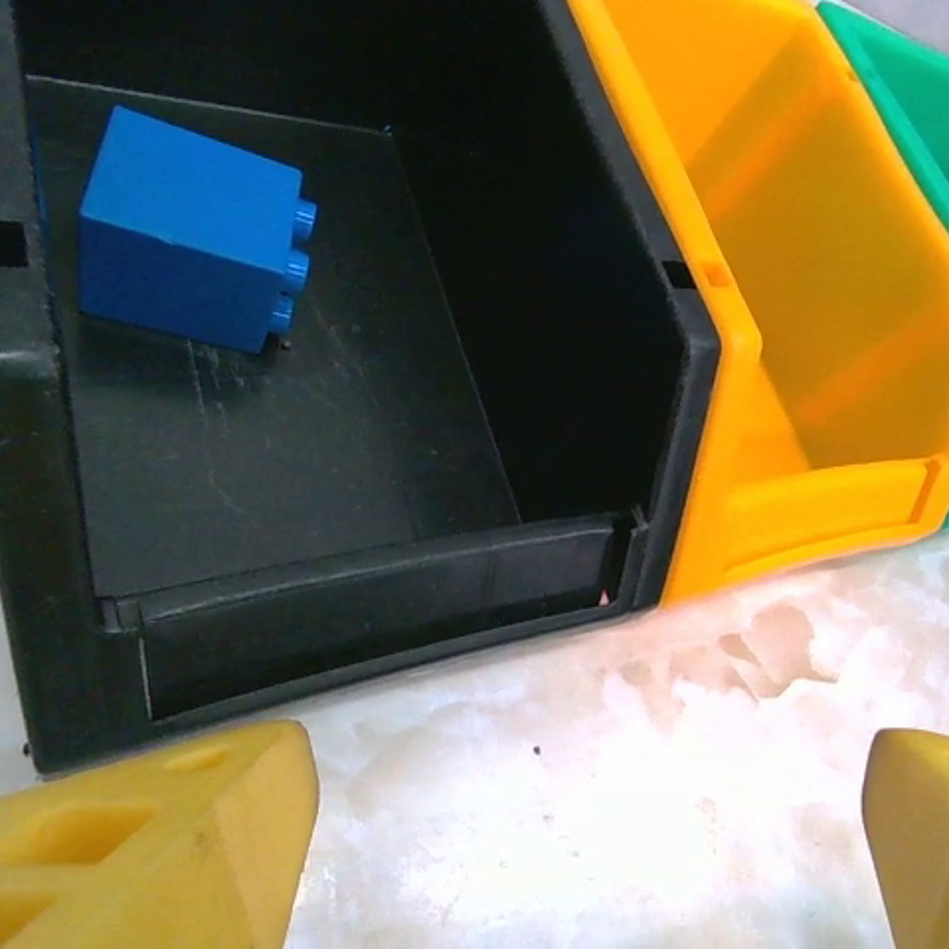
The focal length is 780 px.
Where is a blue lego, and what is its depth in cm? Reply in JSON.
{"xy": [194, 226], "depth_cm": 15.7}
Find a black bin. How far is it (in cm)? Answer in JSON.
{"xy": [449, 473], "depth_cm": 20.0}
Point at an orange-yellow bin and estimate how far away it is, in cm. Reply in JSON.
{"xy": [862, 335], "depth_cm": 25.5}
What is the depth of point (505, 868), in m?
0.168
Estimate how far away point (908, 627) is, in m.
0.270
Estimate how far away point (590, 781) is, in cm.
18.6
